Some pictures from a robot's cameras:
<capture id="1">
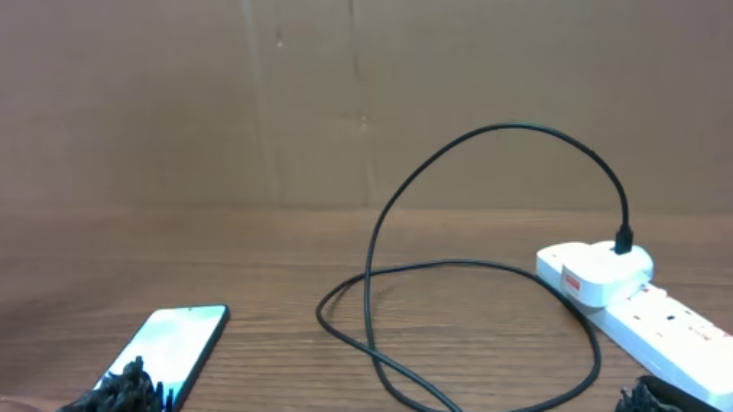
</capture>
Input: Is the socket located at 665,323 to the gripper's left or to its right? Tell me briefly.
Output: Right, I think.
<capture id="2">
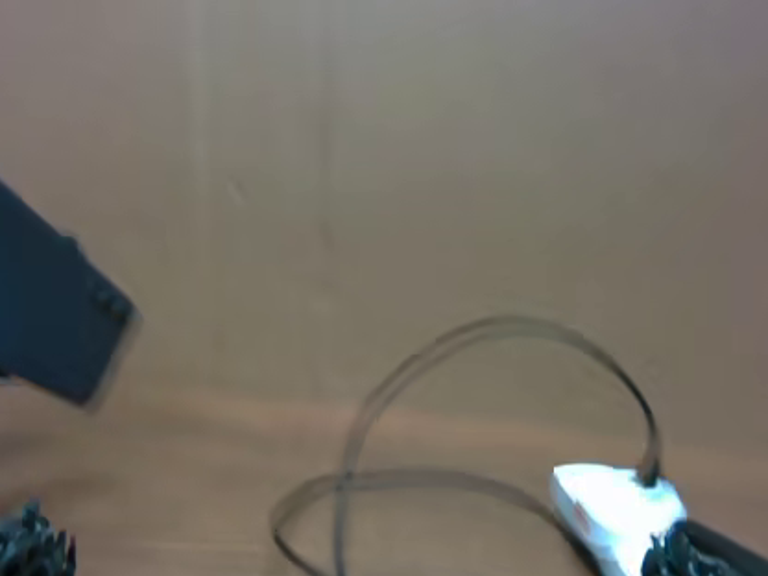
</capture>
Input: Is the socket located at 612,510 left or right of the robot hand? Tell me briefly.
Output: The socket located at 612,510? right.
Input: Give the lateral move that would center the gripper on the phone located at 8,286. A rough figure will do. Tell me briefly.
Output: 19 cm to the left, more or less.
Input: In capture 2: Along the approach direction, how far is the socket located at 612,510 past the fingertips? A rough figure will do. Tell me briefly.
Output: Something like 24 cm.
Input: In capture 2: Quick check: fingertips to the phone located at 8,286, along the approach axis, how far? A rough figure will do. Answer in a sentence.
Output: That'd be 22 cm.
